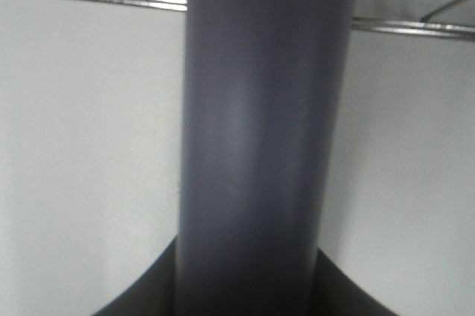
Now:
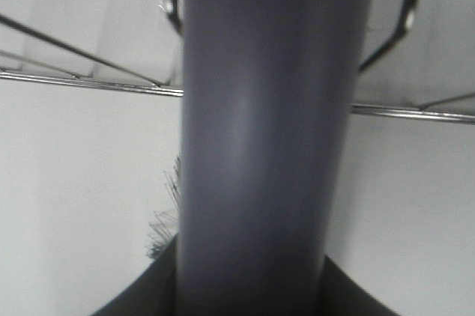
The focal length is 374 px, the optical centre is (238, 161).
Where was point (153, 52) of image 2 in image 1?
out of view
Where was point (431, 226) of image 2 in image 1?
[425, 148]
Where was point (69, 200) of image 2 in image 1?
[42, 127]
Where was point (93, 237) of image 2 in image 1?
[70, 166]
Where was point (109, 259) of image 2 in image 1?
[89, 190]
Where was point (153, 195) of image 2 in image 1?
[134, 121]
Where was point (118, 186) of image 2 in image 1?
[96, 111]
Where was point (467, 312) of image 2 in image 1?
[457, 235]
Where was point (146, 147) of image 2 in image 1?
[125, 67]
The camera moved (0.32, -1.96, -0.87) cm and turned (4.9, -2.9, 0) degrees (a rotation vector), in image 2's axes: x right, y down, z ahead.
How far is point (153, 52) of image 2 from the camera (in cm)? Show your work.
In image 1: out of view, so can't triangulate
Depth ≈ 16.6 cm
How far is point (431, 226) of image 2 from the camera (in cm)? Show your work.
In image 1: (425, 148)
Lens distortion: small
Without the rotation = (425, 148) rotated by (-4.9, 2.9, 0) degrees = (449, 180)
Disparity in y = 180 - 226 = -46 px
Pixels from centre = 180 - 161 = 19 px
Depth = (focal length × move down - pixels from centre × move ahead) / disparity = (374 × (-1.96) - 19 × (-0.87)) / (-46) = (-733.04 - (-16.53)) / (-46) = -716.51 / (-46) = 15.6 cm
